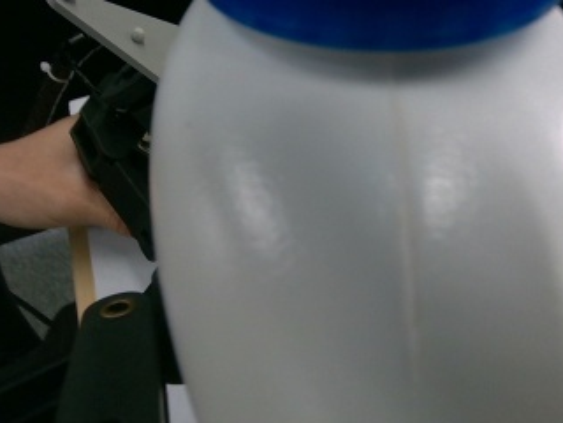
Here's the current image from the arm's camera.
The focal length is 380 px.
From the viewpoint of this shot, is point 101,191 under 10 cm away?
no
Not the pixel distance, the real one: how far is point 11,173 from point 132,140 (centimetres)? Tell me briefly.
Somewhere around 8.3 cm.
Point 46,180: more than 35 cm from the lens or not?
no
